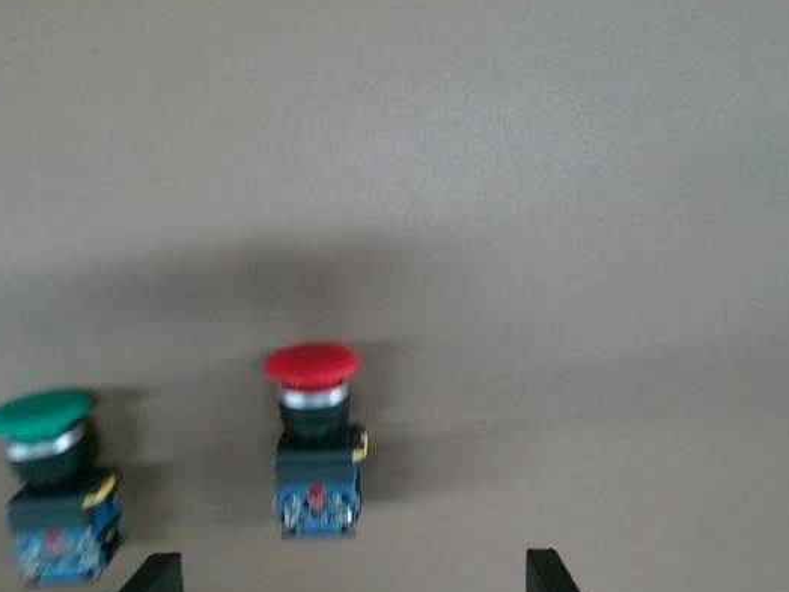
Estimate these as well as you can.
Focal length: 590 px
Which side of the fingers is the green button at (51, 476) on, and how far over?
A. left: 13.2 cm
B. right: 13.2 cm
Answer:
A
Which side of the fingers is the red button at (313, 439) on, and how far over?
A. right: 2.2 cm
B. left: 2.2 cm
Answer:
B
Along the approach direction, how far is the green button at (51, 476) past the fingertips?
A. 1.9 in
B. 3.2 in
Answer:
B
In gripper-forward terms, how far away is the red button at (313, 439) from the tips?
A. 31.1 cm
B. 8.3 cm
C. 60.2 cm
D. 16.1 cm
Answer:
B
